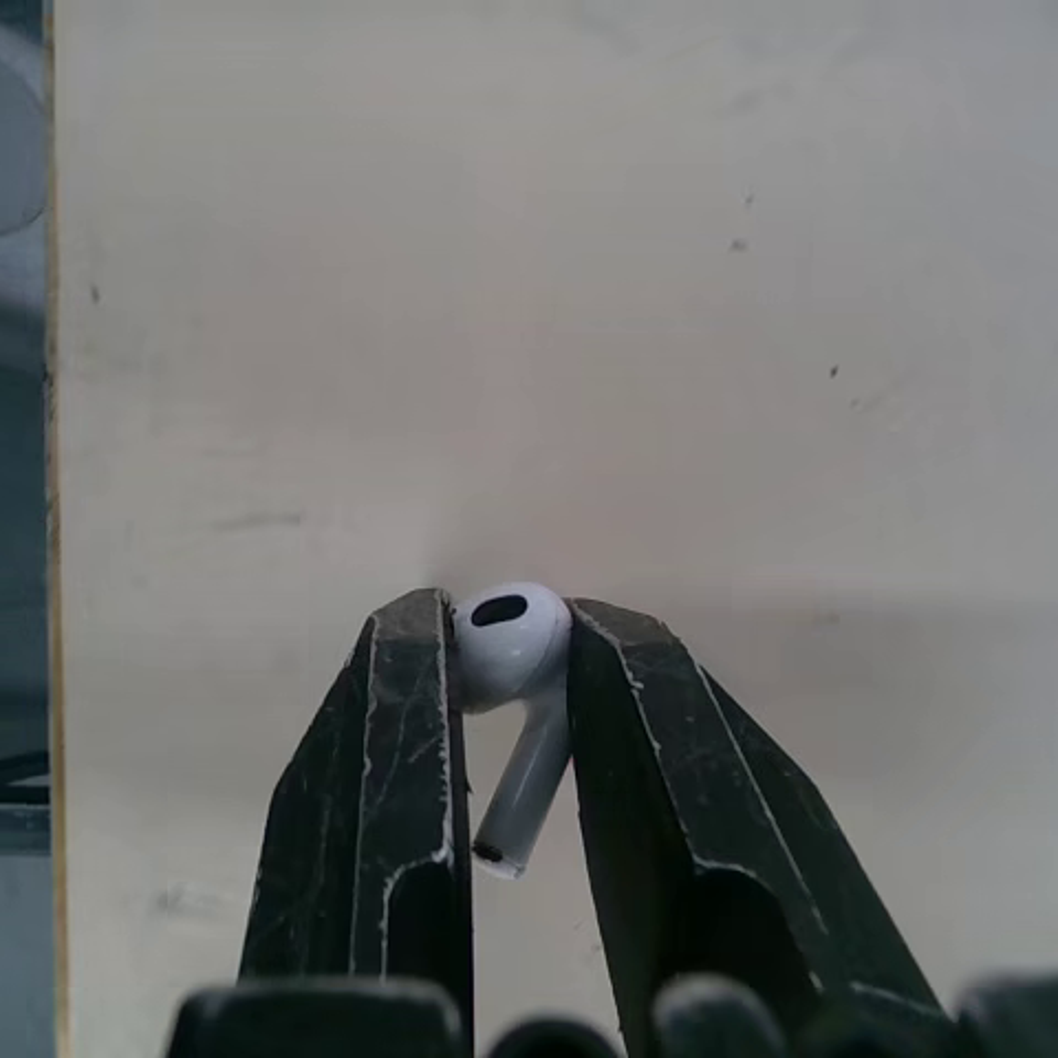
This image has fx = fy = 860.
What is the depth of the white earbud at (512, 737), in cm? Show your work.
True span ≈ 3.2 cm
Edge pixels: (512, 585), (512, 878)
Span in the image = 878 - 585 = 293 px
Depth = focal length × true span / span in the image = 860 × 3.2 / 293 = 9.4 cm
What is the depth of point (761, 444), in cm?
9.8
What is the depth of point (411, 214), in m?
0.101
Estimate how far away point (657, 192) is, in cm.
9.9
